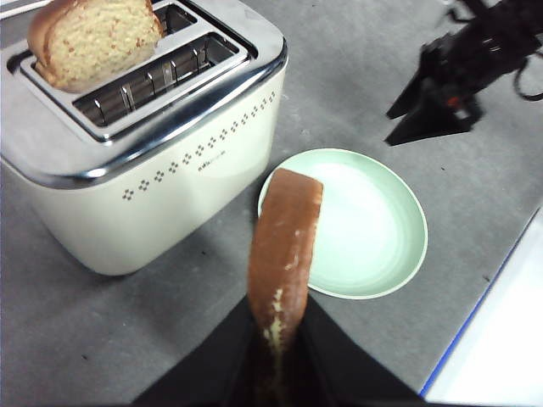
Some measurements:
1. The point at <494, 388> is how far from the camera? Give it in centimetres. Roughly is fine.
39 centimetres
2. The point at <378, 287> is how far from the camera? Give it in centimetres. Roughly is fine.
42 centimetres
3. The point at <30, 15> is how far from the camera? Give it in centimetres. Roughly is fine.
60 centimetres
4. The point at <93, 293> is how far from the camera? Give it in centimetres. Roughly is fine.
39 centimetres
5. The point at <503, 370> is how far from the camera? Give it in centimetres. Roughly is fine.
40 centimetres
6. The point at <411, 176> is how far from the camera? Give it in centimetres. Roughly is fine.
54 centimetres
